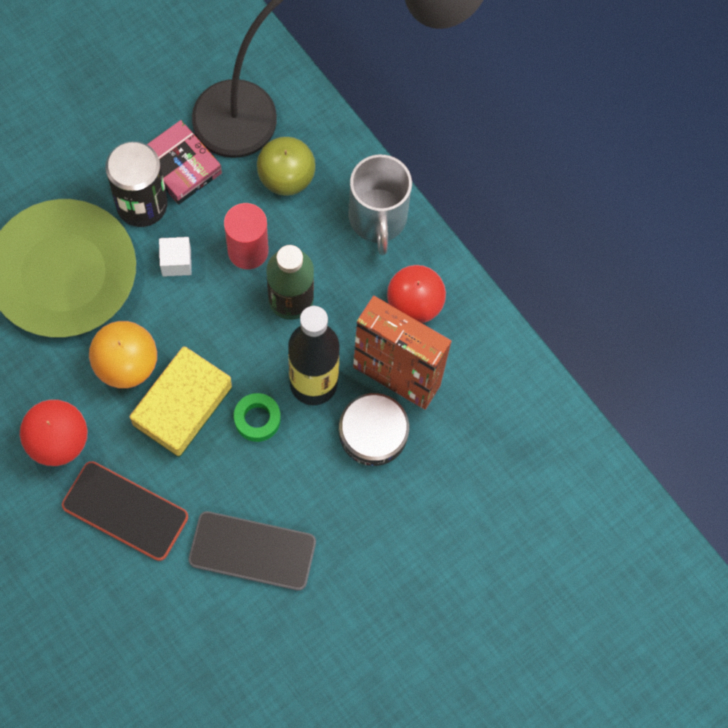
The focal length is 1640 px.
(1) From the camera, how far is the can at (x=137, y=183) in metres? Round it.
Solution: 2.0 m
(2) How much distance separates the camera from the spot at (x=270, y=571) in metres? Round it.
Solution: 2.0 m
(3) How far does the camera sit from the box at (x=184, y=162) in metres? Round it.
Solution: 2.1 m
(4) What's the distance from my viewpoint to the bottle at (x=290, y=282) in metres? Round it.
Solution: 2.0 m
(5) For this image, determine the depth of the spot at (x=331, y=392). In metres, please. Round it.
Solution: 2.0 m
